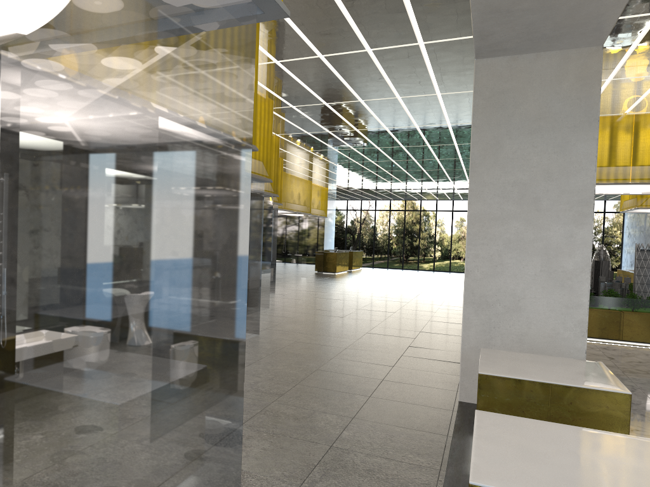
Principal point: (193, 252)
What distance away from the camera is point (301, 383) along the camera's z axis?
9.31 m

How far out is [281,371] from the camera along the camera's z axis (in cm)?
1004

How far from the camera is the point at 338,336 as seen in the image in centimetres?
1386

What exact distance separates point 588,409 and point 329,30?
6.46 meters

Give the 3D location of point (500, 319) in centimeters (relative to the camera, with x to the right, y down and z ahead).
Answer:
(470, 104, 830)

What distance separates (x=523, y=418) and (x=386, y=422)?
3.38 meters

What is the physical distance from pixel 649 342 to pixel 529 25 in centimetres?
1133

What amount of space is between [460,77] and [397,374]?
6.18 metres

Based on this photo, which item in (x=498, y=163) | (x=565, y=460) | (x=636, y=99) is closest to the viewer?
(x=565, y=460)

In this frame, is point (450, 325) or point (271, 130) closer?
point (271, 130)

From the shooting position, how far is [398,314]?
18.4 metres

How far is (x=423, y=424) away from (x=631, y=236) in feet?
130

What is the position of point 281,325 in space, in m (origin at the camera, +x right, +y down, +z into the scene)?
(2.47, 2.08, 15.21)

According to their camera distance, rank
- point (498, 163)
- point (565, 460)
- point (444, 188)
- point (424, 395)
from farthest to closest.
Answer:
point (444, 188)
point (424, 395)
point (498, 163)
point (565, 460)

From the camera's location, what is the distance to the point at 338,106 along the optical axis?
547 inches

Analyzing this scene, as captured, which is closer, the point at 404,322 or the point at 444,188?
the point at 404,322

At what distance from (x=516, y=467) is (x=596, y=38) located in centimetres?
685

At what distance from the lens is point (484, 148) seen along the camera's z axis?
329 inches

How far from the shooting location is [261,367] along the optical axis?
10.3 meters

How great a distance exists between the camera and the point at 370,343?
13.1 meters

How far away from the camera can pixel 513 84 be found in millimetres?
8165

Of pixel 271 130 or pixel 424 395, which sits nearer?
pixel 424 395

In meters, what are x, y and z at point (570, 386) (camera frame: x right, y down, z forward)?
(3.72, 1.33, 5.34)
